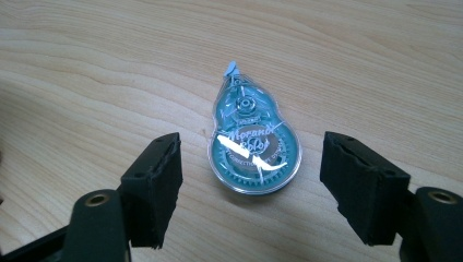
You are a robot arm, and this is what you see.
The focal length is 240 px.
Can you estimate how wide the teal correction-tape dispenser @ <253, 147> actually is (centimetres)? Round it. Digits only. 5
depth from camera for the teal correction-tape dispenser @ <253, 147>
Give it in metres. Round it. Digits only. 0.13
